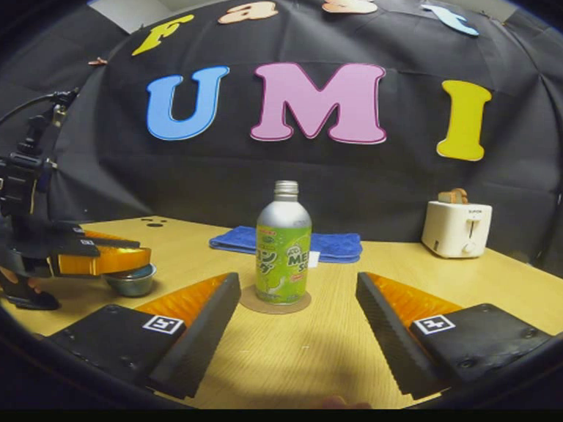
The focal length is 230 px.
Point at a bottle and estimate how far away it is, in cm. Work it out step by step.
Pixel: (283, 247)
Edges: (256, 242), (310, 244)
Size in the image = sqrt((310 - 256)^2 + (244 - 242)^2) = 54 px
Physical size: about 6.2 cm
Depth = focal length * physical size / size in the image = 230 * 6.2 / 54 = 26.4 cm
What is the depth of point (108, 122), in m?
0.56
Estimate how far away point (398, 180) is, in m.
0.59
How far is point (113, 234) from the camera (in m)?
0.46
